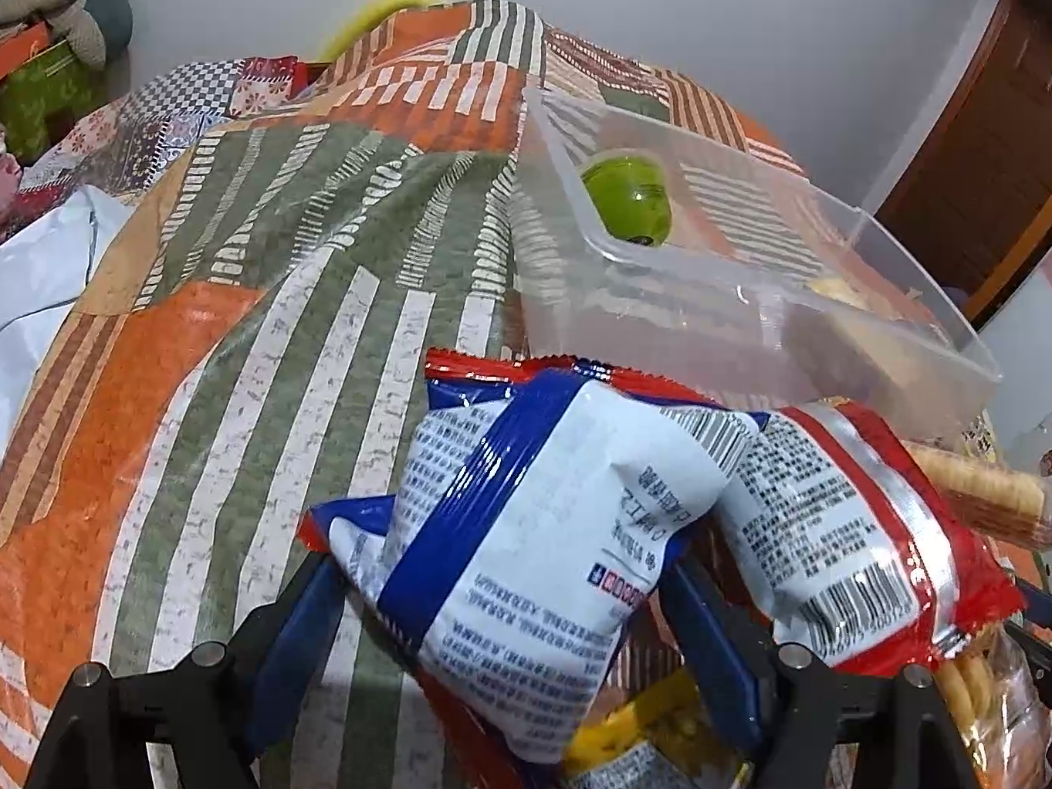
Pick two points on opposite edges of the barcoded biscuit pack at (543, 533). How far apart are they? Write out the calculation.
Real size ~ 5.7 cm
Edges: (408, 453), (647, 595)
Size in pixels = sqrt((647 - 408)**2 + (595 - 453)**2) = 278 px
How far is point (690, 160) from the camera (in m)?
0.21
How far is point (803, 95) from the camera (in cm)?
118.2
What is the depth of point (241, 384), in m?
0.14
